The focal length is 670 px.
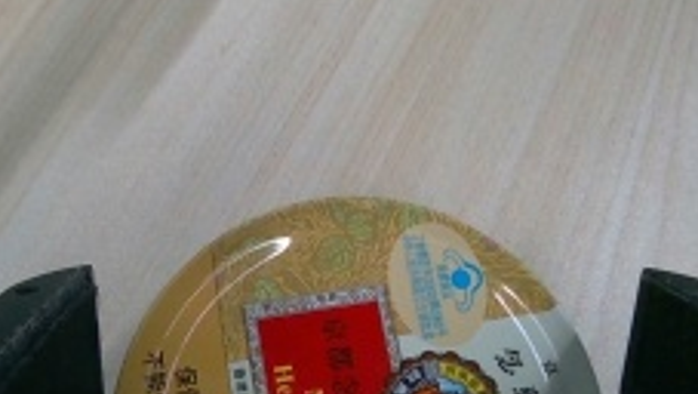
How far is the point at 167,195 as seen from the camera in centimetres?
12.6

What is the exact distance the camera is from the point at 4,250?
0.388 feet

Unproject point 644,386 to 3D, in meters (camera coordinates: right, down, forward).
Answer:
(0.039, 0.025, 0.089)

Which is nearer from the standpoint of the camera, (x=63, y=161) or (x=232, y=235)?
(x=232, y=235)

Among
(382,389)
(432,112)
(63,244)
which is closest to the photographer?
(382,389)

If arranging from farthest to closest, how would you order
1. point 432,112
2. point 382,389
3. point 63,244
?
point 432,112 → point 63,244 → point 382,389

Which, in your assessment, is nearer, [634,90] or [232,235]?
[232,235]

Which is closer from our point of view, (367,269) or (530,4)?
(367,269)

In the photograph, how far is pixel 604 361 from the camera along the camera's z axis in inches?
4.88

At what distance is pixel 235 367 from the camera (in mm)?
92

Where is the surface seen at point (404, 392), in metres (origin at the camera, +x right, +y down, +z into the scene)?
(0.008, 0.028, 0.093)

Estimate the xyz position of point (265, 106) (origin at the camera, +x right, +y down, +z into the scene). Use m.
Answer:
(-0.017, -0.018, 0.136)

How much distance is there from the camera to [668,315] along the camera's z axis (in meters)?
0.085

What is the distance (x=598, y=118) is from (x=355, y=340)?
0.079 metres

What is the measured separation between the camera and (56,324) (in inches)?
2.98

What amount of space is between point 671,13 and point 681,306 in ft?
0.314

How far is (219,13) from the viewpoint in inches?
5.66

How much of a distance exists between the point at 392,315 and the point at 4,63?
95mm

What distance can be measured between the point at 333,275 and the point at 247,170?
0.040m

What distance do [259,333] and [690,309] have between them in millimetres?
56

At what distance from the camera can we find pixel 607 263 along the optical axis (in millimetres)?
131

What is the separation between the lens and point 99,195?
0.125 meters

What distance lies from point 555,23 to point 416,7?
3.0 centimetres
